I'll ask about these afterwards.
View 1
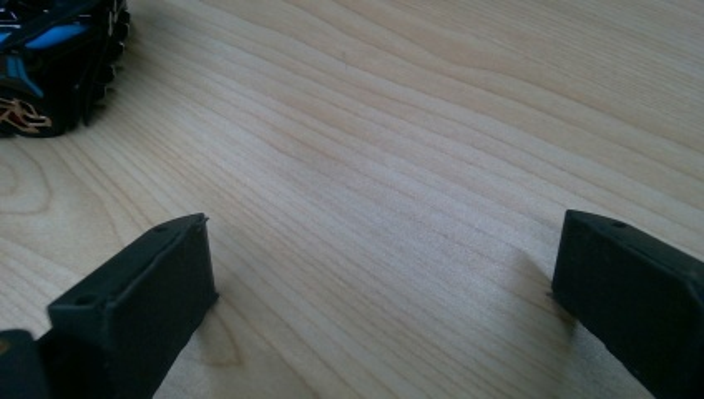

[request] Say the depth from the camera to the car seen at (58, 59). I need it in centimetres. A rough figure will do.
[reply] Approximately 12cm.
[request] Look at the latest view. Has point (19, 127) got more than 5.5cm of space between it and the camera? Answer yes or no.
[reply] yes
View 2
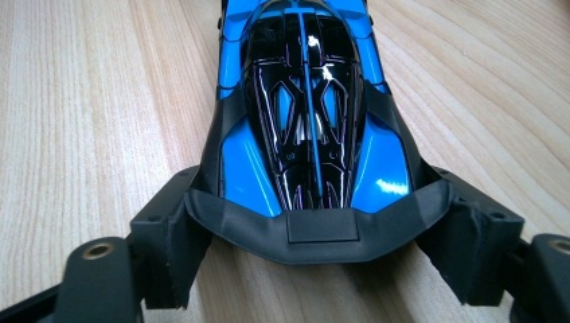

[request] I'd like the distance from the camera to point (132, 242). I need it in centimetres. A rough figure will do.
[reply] The depth is 6cm.
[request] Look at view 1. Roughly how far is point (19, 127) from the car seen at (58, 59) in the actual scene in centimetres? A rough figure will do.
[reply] Best guess: 3cm.
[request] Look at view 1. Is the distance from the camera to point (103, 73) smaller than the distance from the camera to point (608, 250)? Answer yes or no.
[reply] no
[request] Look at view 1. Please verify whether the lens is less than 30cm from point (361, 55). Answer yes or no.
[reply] yes
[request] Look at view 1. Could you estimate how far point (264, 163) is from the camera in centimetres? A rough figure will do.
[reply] It's 12cm away.
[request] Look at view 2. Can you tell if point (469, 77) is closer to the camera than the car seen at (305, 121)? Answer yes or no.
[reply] no
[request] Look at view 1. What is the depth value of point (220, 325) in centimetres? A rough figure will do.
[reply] Somewhere near 9cm.
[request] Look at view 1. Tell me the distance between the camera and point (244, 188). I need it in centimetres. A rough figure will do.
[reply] It's roughly 11cm from the lens.
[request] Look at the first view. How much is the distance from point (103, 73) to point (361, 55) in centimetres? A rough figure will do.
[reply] Best guess: 9cm.
